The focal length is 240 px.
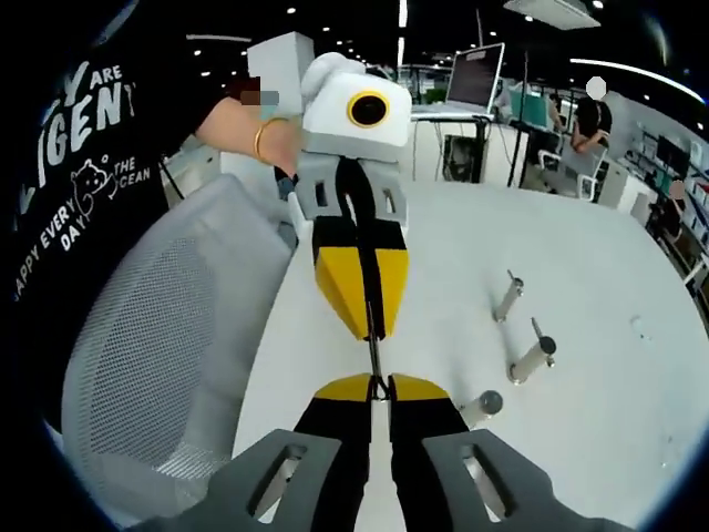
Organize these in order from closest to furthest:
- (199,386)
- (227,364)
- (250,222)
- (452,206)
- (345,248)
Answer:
(345,248), (199,386), (227,364), (250,222), (452,206)

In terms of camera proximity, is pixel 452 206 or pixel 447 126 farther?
pixel 447 126

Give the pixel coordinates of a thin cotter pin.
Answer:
(373, 355)

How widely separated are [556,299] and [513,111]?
181.9 cm

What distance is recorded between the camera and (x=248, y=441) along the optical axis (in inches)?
6.06

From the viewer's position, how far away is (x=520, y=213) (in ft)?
1.371

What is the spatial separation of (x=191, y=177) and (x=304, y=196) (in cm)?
172.8

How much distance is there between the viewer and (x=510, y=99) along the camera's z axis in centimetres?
122.9

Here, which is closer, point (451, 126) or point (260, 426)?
point (260, 426)

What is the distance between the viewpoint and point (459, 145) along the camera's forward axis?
2104mm

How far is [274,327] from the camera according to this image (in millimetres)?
254

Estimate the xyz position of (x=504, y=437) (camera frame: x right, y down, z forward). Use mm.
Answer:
(124, 154, 147)

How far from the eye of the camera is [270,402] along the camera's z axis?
188 millimetres

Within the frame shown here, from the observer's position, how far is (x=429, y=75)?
3.010 m

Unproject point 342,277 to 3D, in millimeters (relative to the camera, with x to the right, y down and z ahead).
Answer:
(-14, 4, 120)

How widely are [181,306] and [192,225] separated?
3.89 inches

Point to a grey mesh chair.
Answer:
(167, 355)

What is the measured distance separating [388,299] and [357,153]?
0.103 meters

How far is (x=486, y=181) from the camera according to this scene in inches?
73.32
